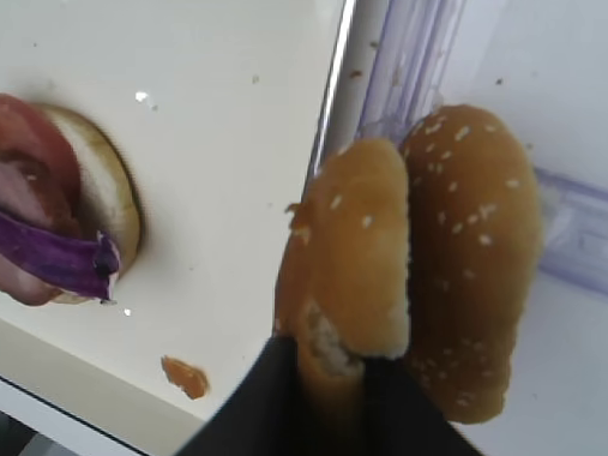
<question>Need depth of the bun halves at (x=345, y=255) from the camera. Report lengths in meters.</question>
<answer>Approximately 0.096 metres.</answer>
<question>From this vantage point, how far off is the spot at (x=590, y=233) in meters?</question>
<answer>Maybe 0.186 metres.</answer>
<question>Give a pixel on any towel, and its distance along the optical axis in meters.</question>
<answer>I'd need a view that shows the towel, and this one doesn't.</answer>
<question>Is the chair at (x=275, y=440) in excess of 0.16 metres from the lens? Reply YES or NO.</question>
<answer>No chair in view, so I can't say.</answer>
<question>The spot at (x=313, y=325) is how far from the spot at (x=262, y=370) in meters?</question>
<answer>approx 0.012 metres</answer>
